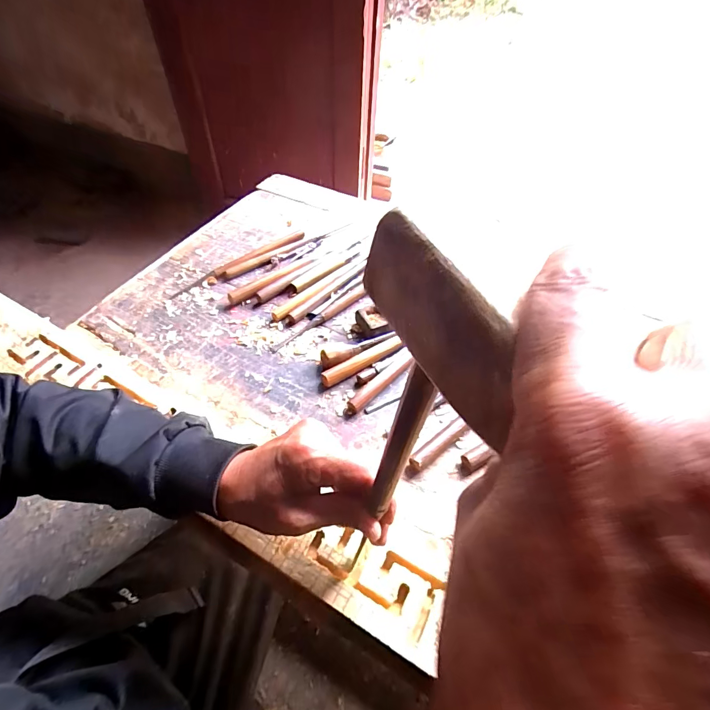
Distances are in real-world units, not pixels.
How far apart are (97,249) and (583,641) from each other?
1850mm

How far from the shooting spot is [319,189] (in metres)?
0.794

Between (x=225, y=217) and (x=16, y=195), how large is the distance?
1460 millimetres

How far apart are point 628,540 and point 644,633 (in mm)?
14

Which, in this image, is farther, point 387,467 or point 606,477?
point 387,467

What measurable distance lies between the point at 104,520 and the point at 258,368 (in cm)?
62.0

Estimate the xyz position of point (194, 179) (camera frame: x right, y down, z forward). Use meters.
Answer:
(-0.653, -0.714, 1.547)

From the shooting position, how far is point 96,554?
0.800 m

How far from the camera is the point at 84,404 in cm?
35.2

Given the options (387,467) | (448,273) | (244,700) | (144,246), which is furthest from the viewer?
(144,246)

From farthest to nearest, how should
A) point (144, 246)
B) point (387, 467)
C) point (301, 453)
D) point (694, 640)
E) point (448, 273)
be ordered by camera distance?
1. point (144, 246)
2. point (301, 453)
3. point (387, 467)
4. point (448, 273)
5. point (694, 640)

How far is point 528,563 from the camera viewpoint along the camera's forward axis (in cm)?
7.9

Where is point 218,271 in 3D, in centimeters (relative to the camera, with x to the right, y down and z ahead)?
(-22.1, -13.5, 62.0)

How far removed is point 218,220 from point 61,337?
0.331 metres

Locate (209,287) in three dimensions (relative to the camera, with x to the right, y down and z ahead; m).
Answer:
(-0.229, -0.107, 0.604)

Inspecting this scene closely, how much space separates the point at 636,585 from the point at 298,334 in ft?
1.642

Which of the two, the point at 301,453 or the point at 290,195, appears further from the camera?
the point at 290,195

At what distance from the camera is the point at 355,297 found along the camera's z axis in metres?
0.591

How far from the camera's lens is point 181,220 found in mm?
1579

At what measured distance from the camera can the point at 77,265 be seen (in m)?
1.491

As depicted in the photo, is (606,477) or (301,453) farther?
(301,453)

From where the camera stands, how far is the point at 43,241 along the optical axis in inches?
59.92

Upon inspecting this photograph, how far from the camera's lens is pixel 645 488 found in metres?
0.071
